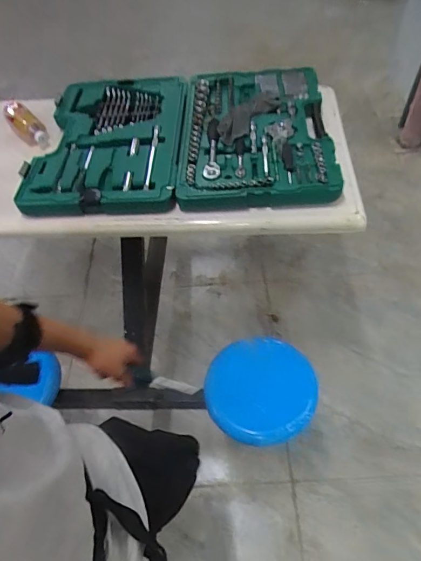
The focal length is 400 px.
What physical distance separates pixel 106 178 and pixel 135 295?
336mm

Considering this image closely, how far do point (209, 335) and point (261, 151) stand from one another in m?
0.846

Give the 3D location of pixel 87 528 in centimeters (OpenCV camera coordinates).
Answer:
(-12.1, 24.5, 39.8)

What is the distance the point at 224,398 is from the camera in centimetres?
101.1

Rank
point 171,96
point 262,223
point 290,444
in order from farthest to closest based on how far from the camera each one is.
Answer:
point 290,444
point 171,96
point 262,223

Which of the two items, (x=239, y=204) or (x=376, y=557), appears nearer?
(x=239, y=204)

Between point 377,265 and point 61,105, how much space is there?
1.383 m

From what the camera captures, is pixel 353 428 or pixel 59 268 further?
pixel 59 268

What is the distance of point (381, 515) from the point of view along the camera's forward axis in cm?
120.9

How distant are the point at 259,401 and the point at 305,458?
0.459 meters

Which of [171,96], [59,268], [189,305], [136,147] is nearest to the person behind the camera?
[136,147]

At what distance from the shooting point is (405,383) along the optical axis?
143.8 cm

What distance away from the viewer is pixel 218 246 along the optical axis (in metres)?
1.941

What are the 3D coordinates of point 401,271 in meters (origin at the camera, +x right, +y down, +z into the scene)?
(0.824, -0.038, 1.739)

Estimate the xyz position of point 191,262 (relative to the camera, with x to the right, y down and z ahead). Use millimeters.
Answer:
(-91, -83, 1913)

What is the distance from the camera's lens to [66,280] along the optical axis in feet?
6.375

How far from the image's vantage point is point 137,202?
950 mm

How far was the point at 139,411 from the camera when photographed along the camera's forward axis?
1.139 metres

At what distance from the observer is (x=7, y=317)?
49.6 cm

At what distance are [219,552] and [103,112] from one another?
4.425 feet

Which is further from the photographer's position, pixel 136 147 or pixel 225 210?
pixel 136 147

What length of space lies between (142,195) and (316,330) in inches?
37.66

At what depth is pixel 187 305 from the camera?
1756 mm
